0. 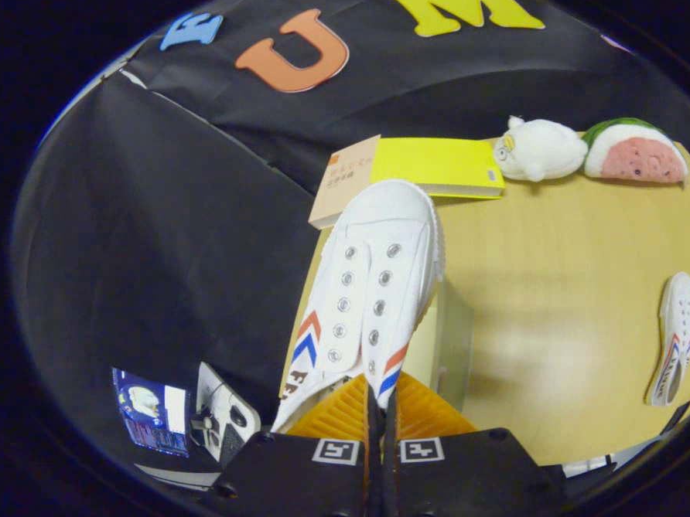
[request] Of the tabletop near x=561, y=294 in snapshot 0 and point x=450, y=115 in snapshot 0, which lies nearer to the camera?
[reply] the tabletop near x=561, y=294 in snapshot 0
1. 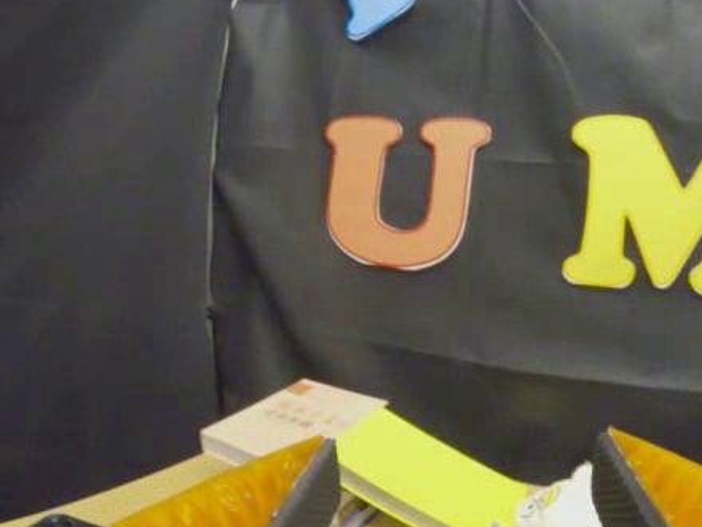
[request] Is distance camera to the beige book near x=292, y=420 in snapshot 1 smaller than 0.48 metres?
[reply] no
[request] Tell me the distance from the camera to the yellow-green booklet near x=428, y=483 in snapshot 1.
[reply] 0.579 metres
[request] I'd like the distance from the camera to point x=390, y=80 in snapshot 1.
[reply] 0.873 metres
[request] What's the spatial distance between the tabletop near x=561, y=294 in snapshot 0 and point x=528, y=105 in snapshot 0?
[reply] 0.536 metres
